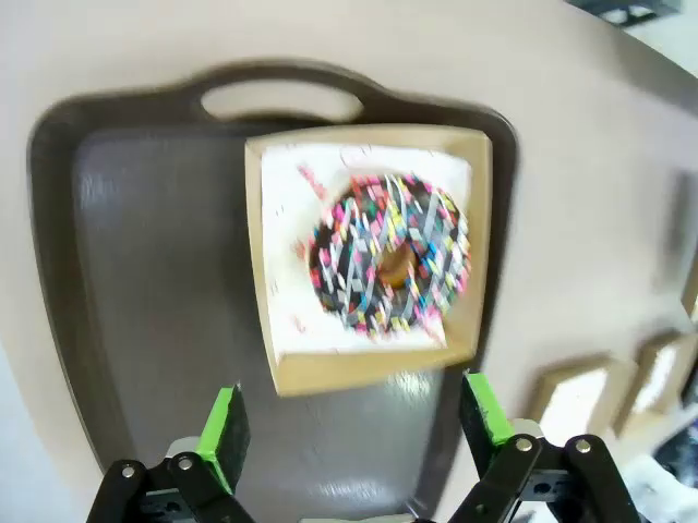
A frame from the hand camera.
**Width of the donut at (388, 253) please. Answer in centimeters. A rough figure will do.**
about 9 cm

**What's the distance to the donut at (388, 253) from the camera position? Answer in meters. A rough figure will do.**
about 0.20 m

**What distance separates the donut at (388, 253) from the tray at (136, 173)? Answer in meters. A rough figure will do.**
about 0.15 m

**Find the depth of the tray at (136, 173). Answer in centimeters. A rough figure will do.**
about 20 cm

